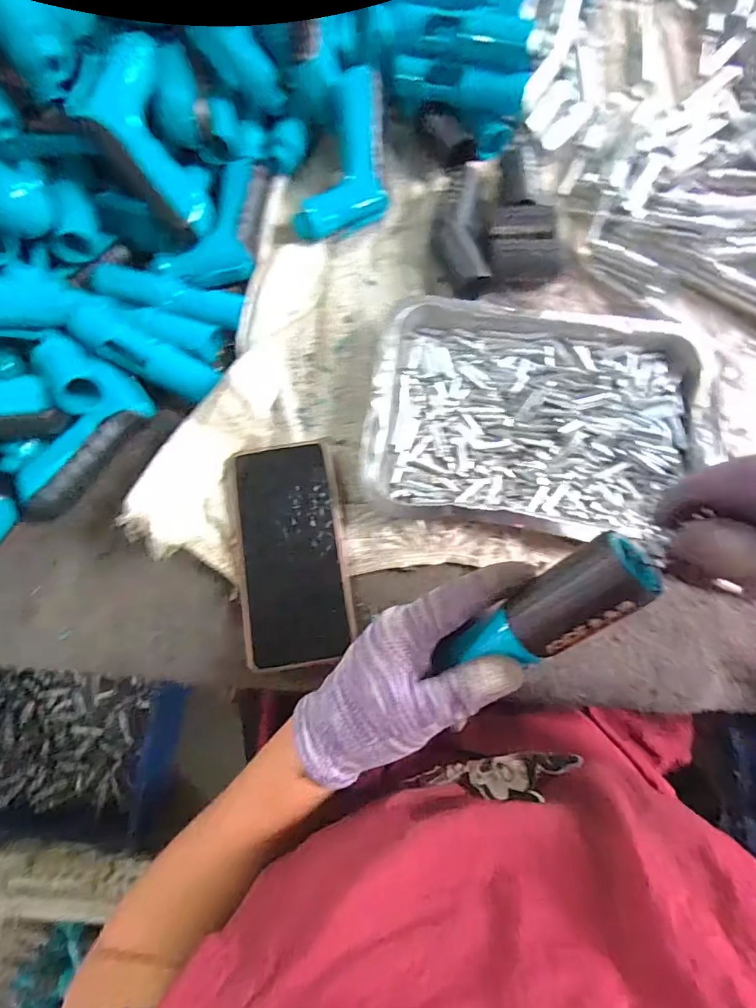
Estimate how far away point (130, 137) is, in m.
0.348
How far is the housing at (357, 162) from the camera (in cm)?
41.5
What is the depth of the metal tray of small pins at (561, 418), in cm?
36.1
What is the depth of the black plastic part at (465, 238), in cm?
41.3
